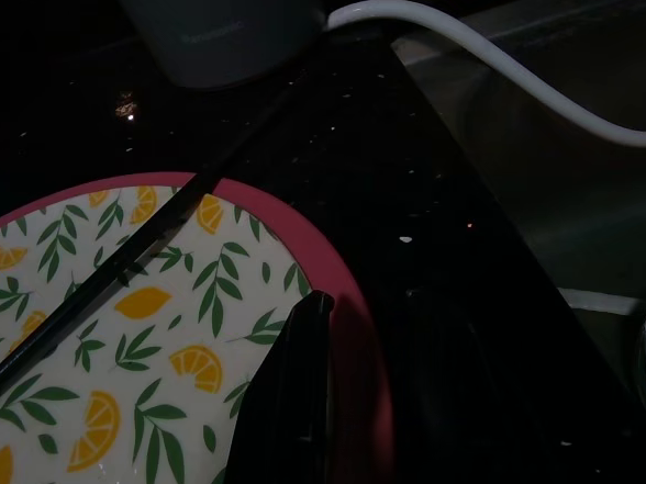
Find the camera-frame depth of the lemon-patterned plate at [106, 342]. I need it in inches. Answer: 6.0 in.
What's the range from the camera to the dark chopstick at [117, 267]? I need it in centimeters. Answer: 16.3 cm.
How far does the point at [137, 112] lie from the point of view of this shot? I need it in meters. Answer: 0.276 m.
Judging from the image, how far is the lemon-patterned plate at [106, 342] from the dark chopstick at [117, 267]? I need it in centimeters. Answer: 2.7 cm.
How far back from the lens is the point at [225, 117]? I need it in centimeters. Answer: 25.0 cm.
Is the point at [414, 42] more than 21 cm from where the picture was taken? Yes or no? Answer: Yes.
